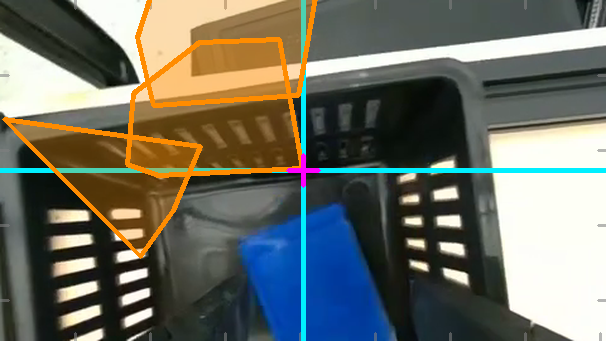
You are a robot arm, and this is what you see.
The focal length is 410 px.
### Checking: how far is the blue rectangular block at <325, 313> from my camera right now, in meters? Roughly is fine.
0.12 m

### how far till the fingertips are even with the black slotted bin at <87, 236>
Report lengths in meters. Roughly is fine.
0.01 m

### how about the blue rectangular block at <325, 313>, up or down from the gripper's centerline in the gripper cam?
Down

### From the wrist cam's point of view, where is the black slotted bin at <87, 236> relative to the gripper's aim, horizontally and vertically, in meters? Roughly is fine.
Left 0.07 m; up 0.01 m

